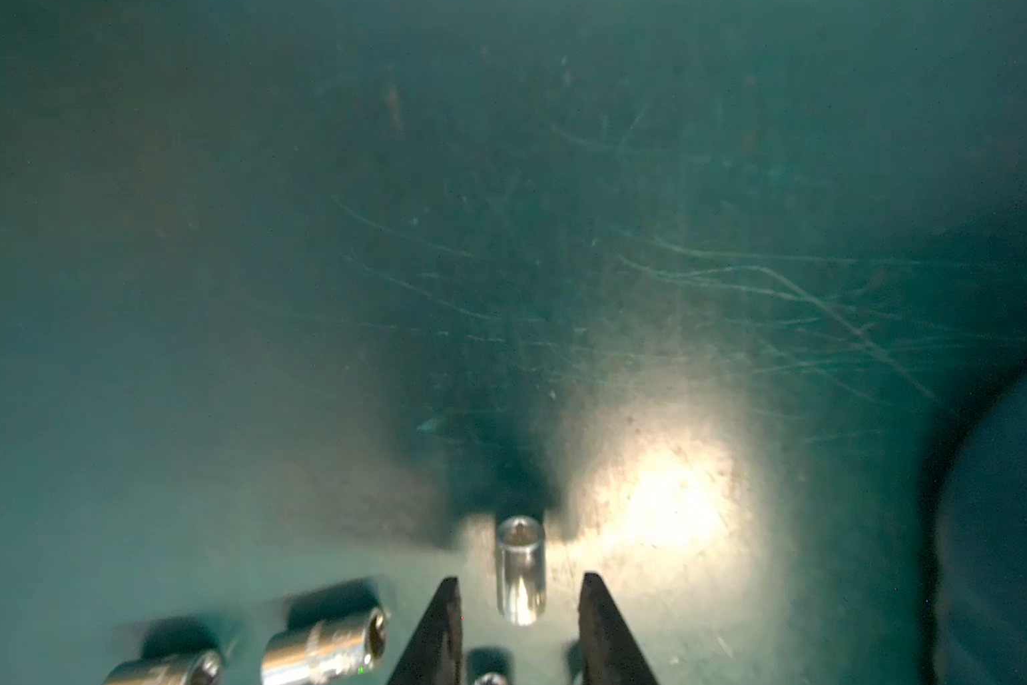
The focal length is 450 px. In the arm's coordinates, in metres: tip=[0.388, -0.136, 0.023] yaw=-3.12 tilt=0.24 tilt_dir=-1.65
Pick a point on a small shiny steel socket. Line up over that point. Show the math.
Small shiny steel socket: pixel (520, 570)
Going straight down, the gripper lands at: (523, 548)
Error right in the picture ≈ 0.000 m
Error up in the picture ≈ -0.005 m
Picture right, in the arm's axes = (cos(yaw), sin(yaw)) = (cos(-3.12), sin(-3.12)) = (-1.000, -0.022)
Picture up, in the arm's axes = (-sin(yaw), cos(yaw)) = (0.022, -1.000)
Move = error right · picture right + error up · picture up = 0.000 · (-1.000, -0.022) + (-0.005) · (0.022, -1.000) = (0.000, 0.005) m
New position = tip + move = (0.388, -0.136) + (0.000, 0.005) = (0.388, -0.131) m
Distance to move = √(0.000² + 0.005²) = 0.005 m
Lined up before the move (within 0.02 m)? 0.005 < 0.02, so yes
